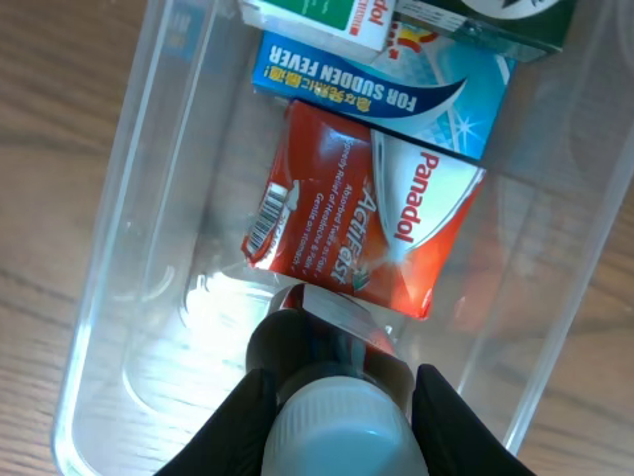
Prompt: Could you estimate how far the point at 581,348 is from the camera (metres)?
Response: About 0.235 m from the camera.

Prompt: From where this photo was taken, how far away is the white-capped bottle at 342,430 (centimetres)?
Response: It's 7.0 cm away.

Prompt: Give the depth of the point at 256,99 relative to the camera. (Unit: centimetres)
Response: Maybe 20.1 cm.

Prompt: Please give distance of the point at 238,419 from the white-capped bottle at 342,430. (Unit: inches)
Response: Somewhere around 0.7 in.

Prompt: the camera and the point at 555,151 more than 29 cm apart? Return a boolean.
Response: false

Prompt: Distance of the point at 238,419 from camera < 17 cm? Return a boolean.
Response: true

